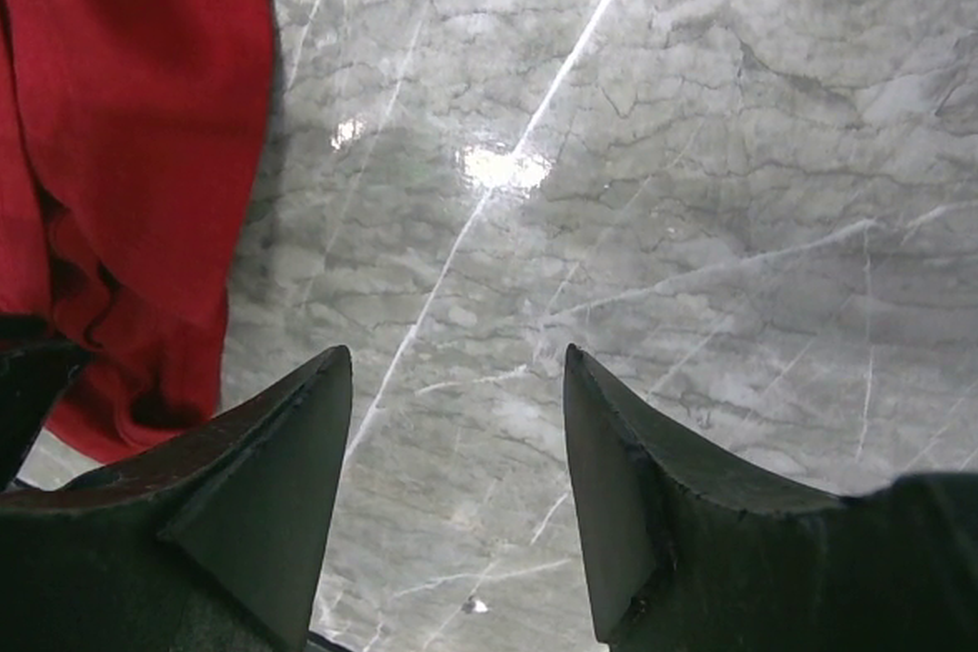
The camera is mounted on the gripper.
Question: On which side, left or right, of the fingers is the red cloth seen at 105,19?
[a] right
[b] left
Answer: b

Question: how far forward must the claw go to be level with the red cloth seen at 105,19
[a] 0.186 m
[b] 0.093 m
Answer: b

